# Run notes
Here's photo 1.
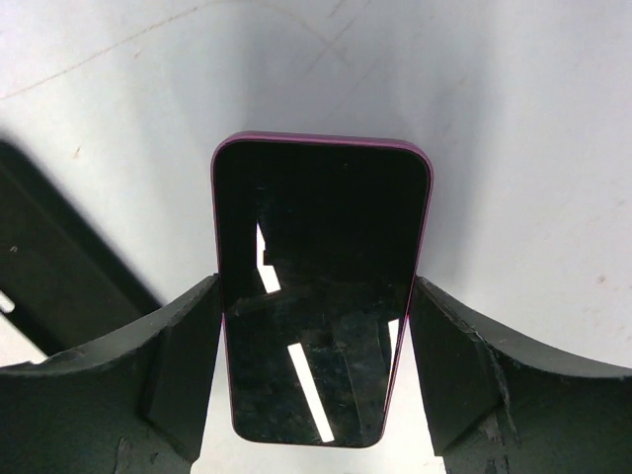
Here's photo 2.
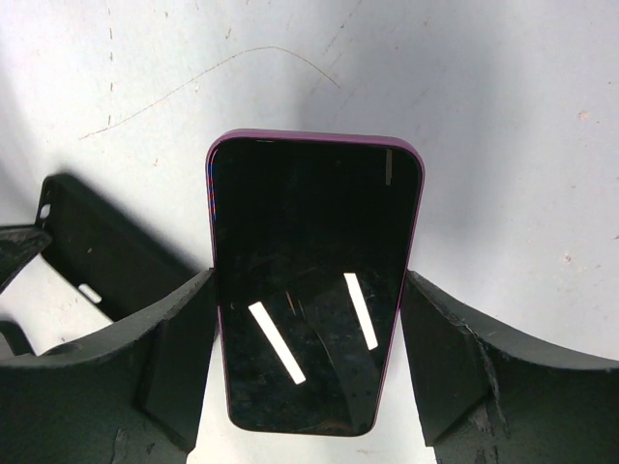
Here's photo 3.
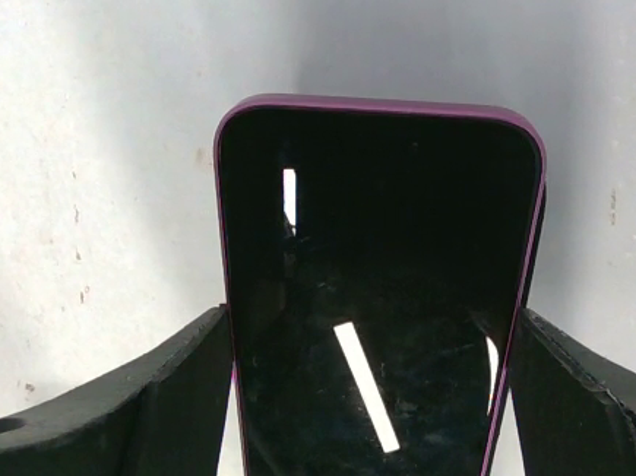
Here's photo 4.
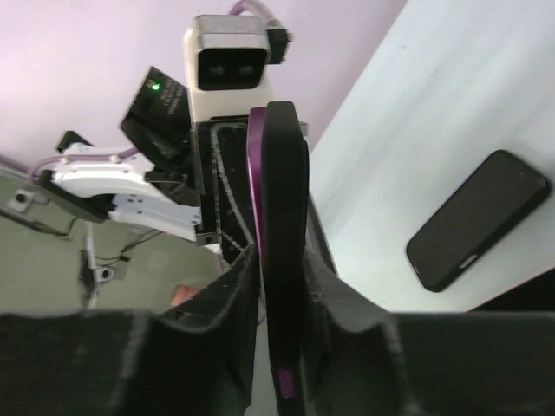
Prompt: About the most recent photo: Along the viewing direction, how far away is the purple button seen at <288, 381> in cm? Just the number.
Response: 11.1

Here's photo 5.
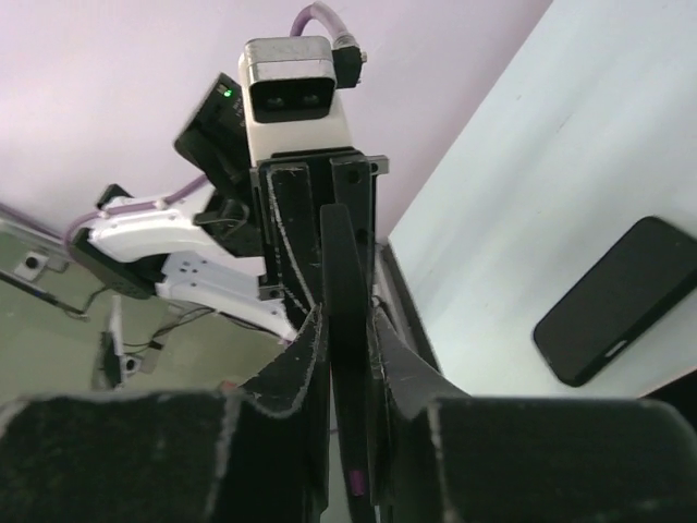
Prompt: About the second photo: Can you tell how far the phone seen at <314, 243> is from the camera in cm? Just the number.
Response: 13.4

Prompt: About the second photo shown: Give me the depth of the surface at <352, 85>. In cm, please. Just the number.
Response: 15.8

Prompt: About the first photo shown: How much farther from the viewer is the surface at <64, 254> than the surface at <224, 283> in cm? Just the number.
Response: 3.0

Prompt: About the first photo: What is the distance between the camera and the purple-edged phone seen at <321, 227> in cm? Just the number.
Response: 13.1

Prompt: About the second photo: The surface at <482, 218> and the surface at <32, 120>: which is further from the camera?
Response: surface at <32, 120>

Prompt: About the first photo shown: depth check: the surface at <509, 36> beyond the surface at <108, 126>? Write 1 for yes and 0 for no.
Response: 0

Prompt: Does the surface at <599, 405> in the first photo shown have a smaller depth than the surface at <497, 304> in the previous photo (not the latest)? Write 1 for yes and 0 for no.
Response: 1

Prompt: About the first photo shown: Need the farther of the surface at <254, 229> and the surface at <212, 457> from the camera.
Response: surface at <212, 457>

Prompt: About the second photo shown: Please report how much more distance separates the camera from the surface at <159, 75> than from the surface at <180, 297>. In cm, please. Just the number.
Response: 8.1

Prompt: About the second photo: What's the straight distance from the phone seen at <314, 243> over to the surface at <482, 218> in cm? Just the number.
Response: 7.4

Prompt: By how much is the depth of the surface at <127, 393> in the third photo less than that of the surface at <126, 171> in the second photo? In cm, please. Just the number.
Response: 13.1

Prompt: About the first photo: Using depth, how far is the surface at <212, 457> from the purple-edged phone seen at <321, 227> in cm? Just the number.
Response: 18.4

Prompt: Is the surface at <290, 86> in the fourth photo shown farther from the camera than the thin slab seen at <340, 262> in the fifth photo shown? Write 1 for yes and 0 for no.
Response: 1

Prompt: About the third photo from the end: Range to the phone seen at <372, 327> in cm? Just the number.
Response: 14.2

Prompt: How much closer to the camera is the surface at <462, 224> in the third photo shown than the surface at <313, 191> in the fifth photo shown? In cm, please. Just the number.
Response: 11.1

